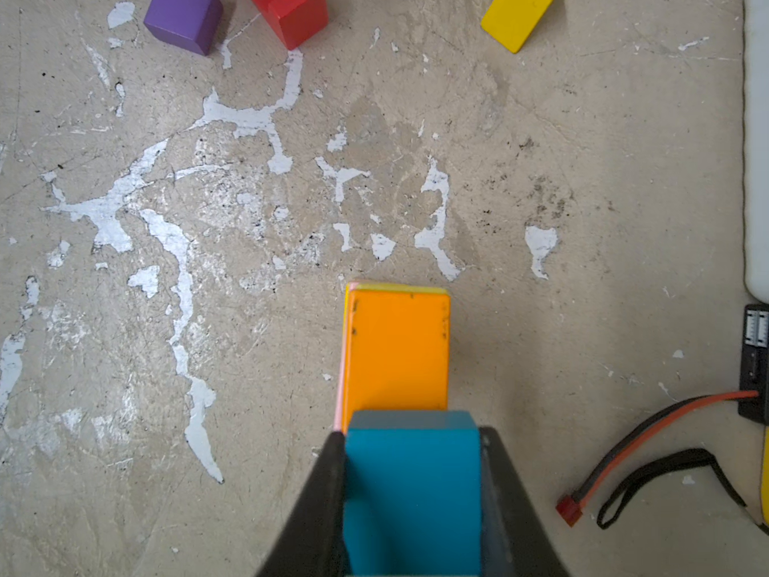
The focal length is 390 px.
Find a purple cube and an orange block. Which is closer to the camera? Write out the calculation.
Purple cube: pixel (182, 18), depth ~ 20.7 cm
Orange block: pixel (395, 342), depth ~ 10.4 cm
Comparison: 10.4 < 20.7
Closer: orange block
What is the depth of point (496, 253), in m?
0.234
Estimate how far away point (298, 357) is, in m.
0.215
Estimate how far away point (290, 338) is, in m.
0.215
